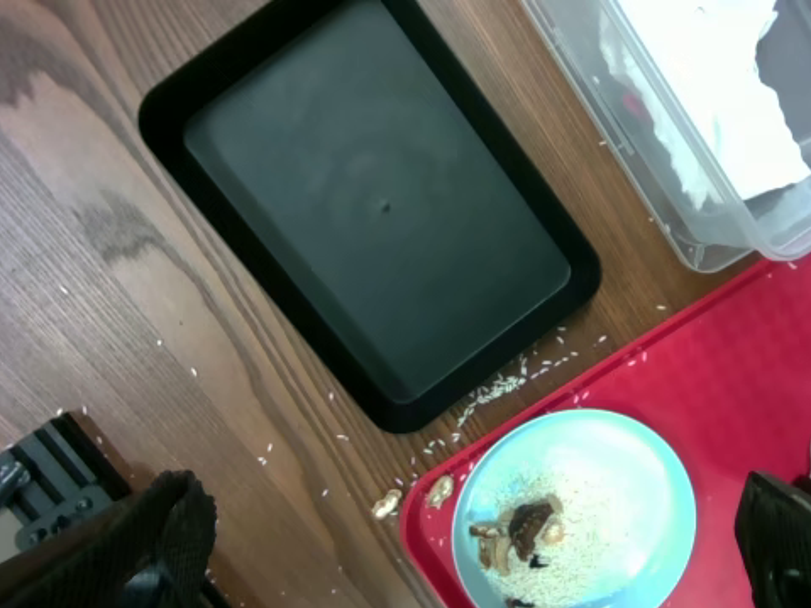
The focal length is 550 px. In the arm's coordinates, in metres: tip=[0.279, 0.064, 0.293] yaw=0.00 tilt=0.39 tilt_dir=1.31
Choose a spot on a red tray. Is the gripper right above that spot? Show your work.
Red tray: pixel (784, 353)
Spot straight below the gripper: (428, 318)
Error right in the picture ≈ 0.280 m
Error up in the picture ≈ -0.028 m
Picture right, in the arm's axes = (cos(yaw), sin(yaw)) = (cos(0.00), sin(0.00)) = (1.000, 0.000)
Picture up, in the arm's axes = (-sin(yaw), cos(yaw)) = (0.000, 1.000)
Move = error right × picture right + error up × picture up = 0.280 × (1.000, 0.000) + (-0.028) × (0.000, 1.000) = (0.280, -0.028) m
Goal = tip + move = (0.279, 0.064) + (0.280, -0.028) = (0.559, 0.036) m
Length of the move = √(0.280² + (-0.028)²) = 0.281 m
Lined up (within 0.02 m)? 0.281 ≥ 0.02, so no
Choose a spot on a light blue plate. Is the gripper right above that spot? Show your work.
Light blue plate: pixel (618, 446)
Spot straight below the gripper: (428, 318)
Error right in the picture ≈ 0.146 m
Error up in the picture ≈ -0.098 m
Picture right, in the arm's axes = (cos(yaw), sin(yaw)) = (cos(0.00), sin(0.00)) = (1.000, 0.000)
Picture up, in the arm's axes = (-sin(yaw), cos(yaw)) = (0.000, 1.000)
Move = error right × picture right + error up × picture up = 0.146 × (1.000, 0.000) + (-0.098) × (0.000, 1.000) = (0.146, -0.098) m
Goal = tip + move = (0.279, 0.064) + (0.146, -0.098) = (0.425, -0.034) m
Length of the move = √(0.146² + (-0.098)²) = 0.176 m
Lined up (within 0.02 m)? 0.176 ≥ 0.02, so no
